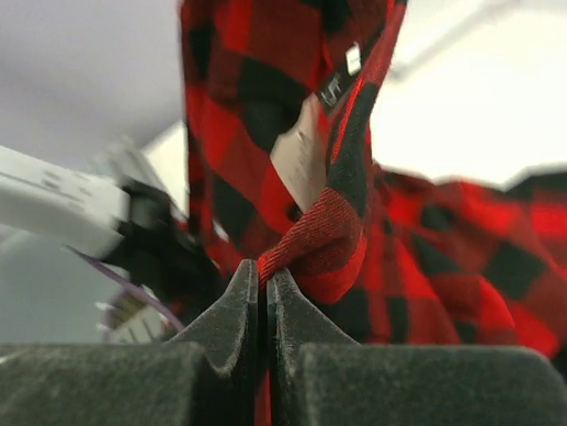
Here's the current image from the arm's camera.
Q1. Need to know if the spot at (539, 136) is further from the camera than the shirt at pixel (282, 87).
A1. yes

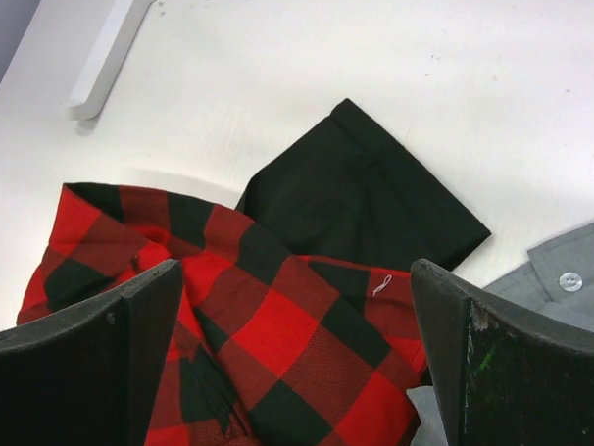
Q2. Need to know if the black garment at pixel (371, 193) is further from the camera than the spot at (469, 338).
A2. yes

